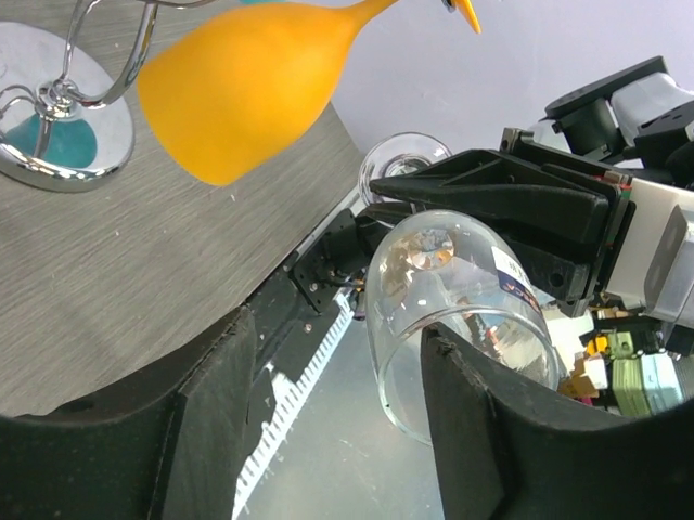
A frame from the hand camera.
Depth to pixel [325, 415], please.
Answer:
0.555 metres
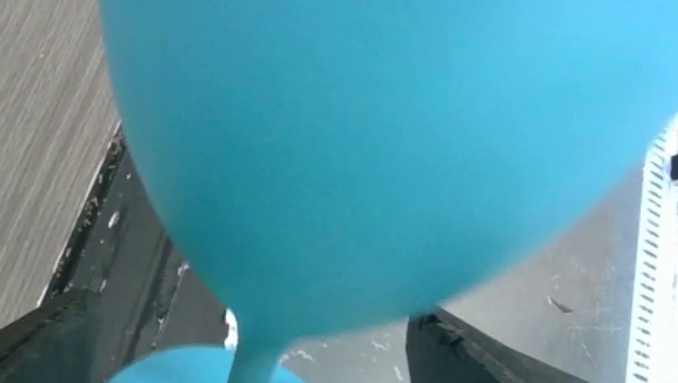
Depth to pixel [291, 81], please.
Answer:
0.060 metres
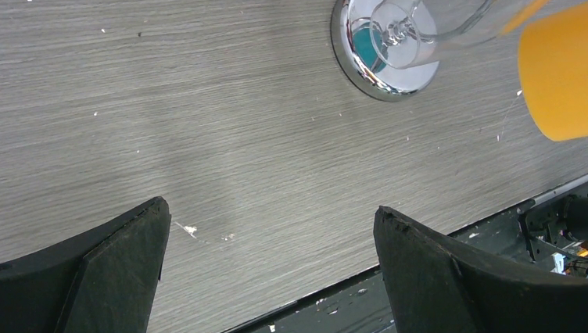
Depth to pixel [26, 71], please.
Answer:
0.258 metres
